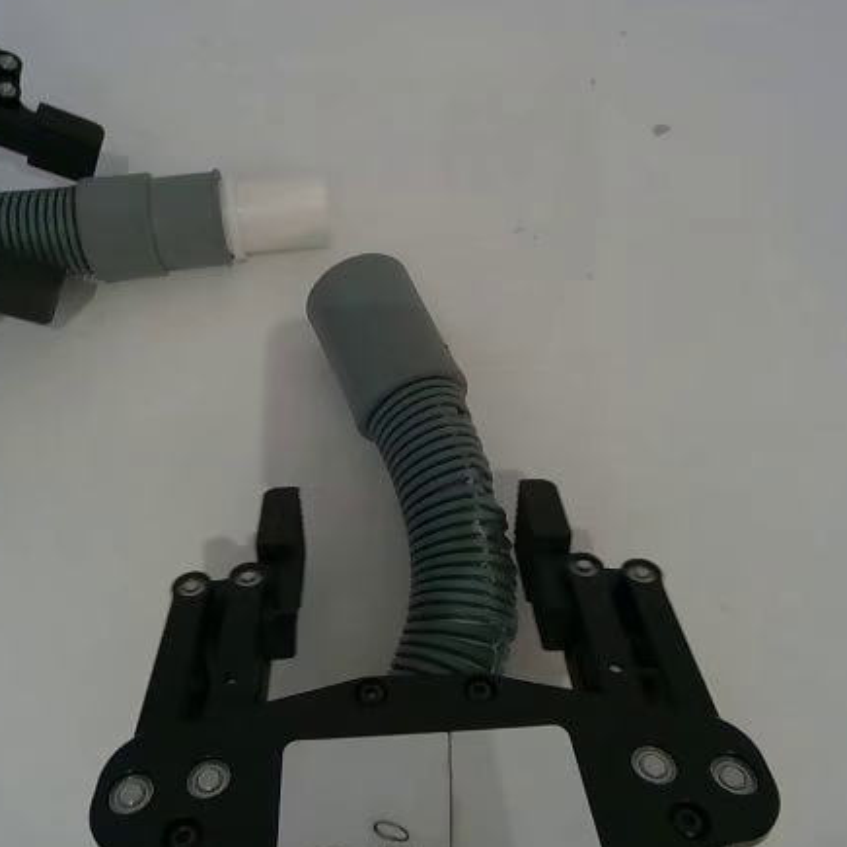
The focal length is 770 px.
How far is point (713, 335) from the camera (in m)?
0.19
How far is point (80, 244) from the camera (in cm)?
18.6
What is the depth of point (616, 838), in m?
0.10
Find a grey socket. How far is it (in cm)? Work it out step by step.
Pixel: (372, 320)
Edge pixels: (330, 360), (427, 311)
Size in the image = √((427 - 330)² + (360 - 311)²) = 109 px
True size ≈ 2.4 cm
Distance from the camera = focal length × true size / size in the image = 770 × 2.4 / 109 = 17.0 cm
